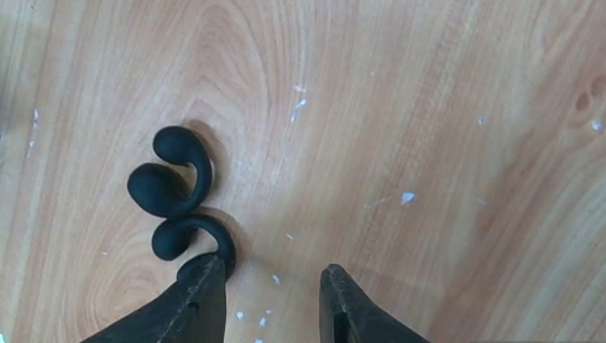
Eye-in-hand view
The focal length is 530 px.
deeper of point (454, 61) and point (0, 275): point (0, 275)
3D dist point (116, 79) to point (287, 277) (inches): 3
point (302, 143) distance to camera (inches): 6
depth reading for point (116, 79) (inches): 6
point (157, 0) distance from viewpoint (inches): 6
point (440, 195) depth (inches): 6
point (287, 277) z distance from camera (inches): 6
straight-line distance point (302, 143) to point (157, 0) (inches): 2
